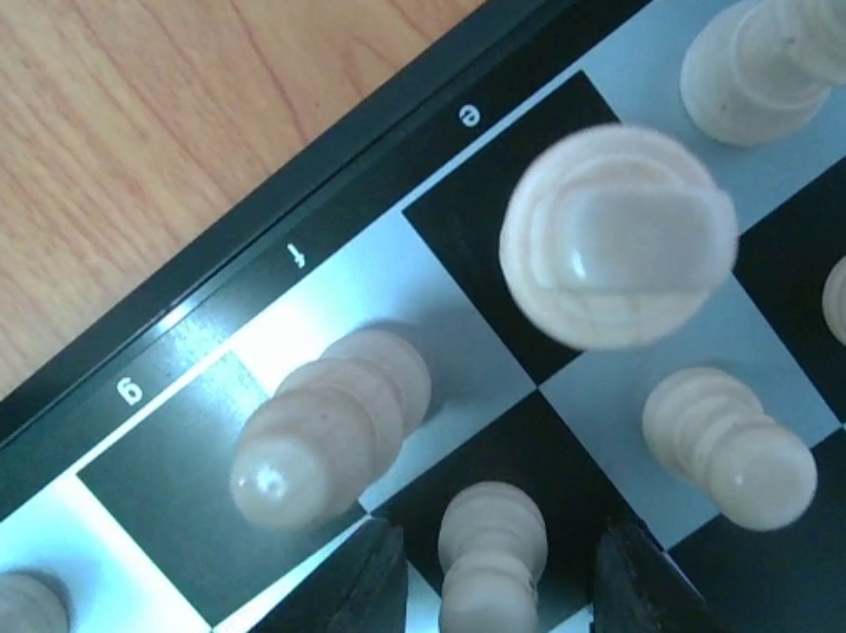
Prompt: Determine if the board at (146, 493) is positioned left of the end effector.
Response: Yes.

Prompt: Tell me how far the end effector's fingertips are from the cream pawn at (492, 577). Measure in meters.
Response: Roughly 0.023 m.

